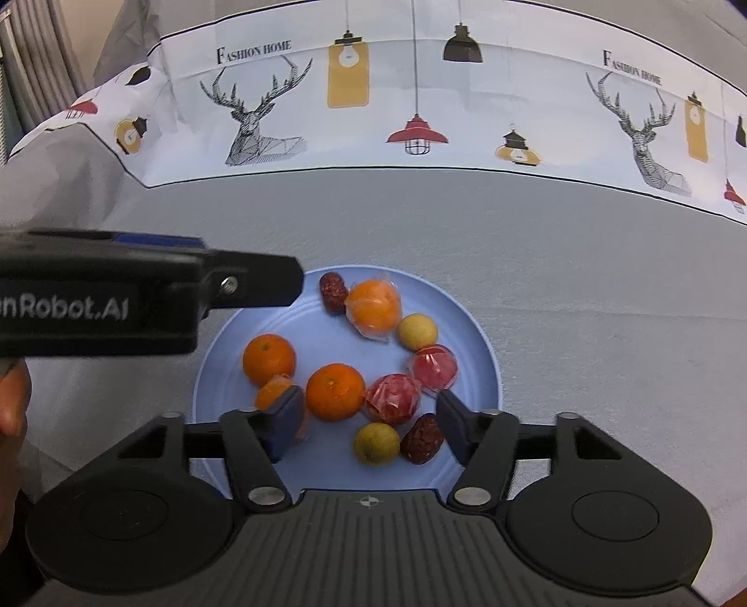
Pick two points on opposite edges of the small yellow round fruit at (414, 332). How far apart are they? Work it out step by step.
Real size: about 2.7 cm
Edge pixels: (399, 339), (435, 323)
Size in the image = sqrt((435 - 399)^2 + (339 - 323)^2) = 39 px
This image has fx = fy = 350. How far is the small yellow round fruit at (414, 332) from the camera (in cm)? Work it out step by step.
Distance = focal length * real size / size in the image = 350 * 2.7 / 39 = 24.2 cm
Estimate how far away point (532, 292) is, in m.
0.276
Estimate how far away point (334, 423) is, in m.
0.219
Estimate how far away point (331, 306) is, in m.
0.263
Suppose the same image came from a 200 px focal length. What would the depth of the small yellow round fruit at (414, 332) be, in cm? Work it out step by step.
Distance = focal length * real size / size in the image = 200 * 2.7 / 39 = 13.8 cm
